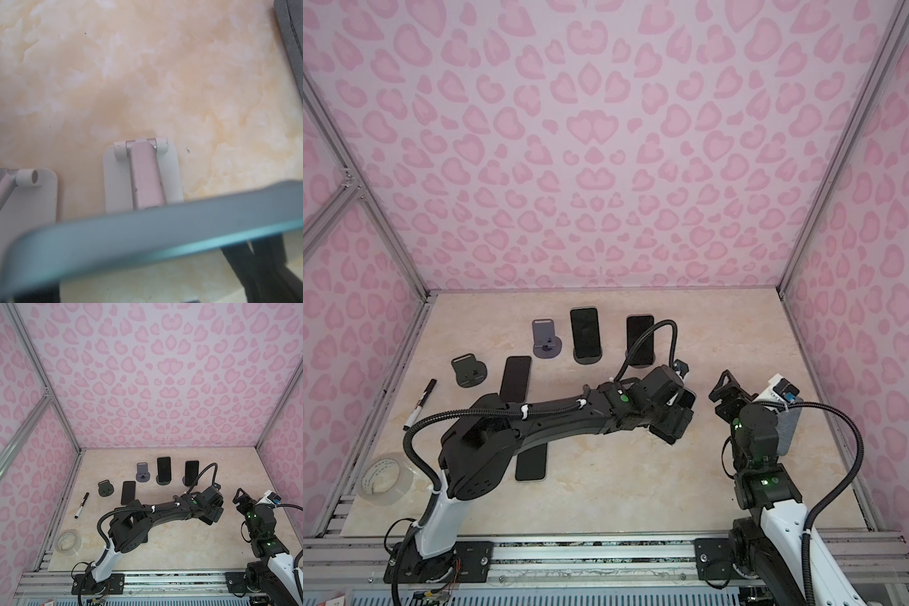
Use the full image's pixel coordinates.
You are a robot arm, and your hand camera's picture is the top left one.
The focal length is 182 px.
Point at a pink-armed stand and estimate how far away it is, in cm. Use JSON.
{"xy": [147, 175], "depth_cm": 12.4}
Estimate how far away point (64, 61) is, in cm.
17.7
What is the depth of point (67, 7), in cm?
18.9
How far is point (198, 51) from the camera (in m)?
0.203
